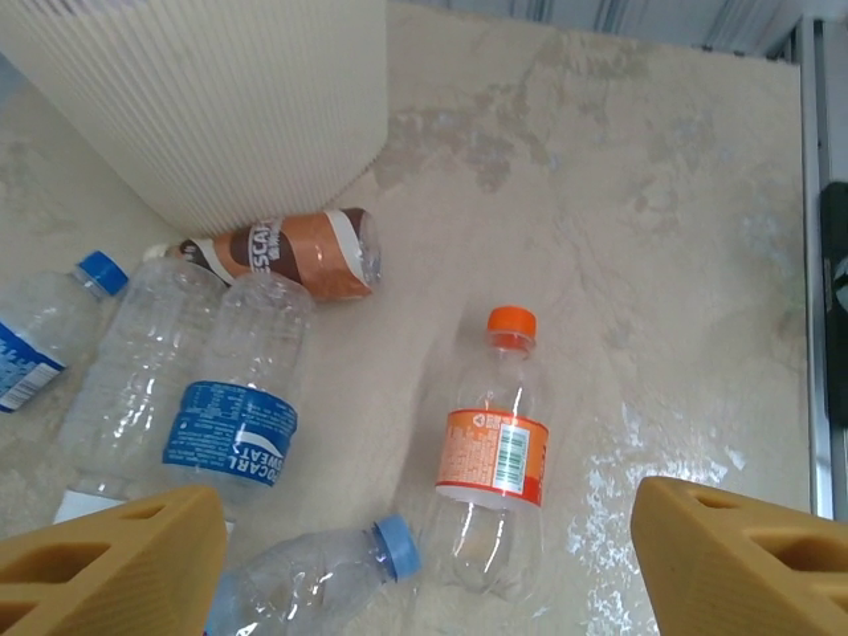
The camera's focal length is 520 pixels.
Q1. If only the gripper can be moved, which way, right or left, should it go in the camera image to line up with the blue-labelled bottle located at (239, 398)? Return JSON.
A1. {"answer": "left"}

Q2. Using top-left origin pixel coordinates, which of the blue-labelled bottle located at (239, 398) or the brown bottle located at (292, 255) has the maximum vertical coordinate? Return JSON.
A2. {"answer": "the blue-labelled bottle"}

